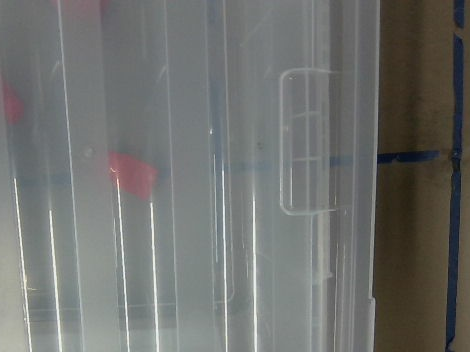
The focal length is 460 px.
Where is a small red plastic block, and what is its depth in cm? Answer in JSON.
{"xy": [136, 175], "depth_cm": 37.2}
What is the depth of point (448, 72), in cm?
44.4
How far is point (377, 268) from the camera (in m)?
0.474
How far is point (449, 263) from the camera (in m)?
0.473
